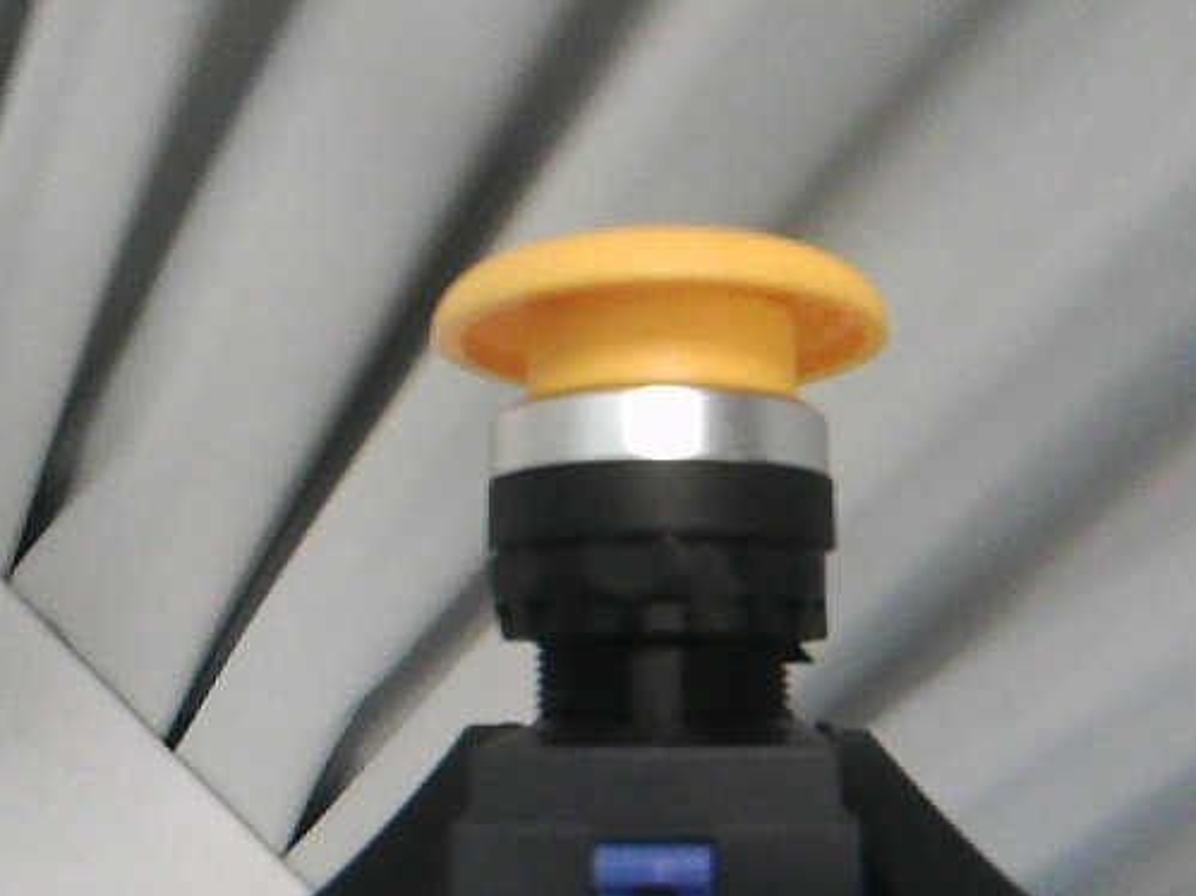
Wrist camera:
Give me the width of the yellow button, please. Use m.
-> 0.012 m
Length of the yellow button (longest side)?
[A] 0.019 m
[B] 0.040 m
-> B
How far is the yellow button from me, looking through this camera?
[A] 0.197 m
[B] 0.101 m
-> B
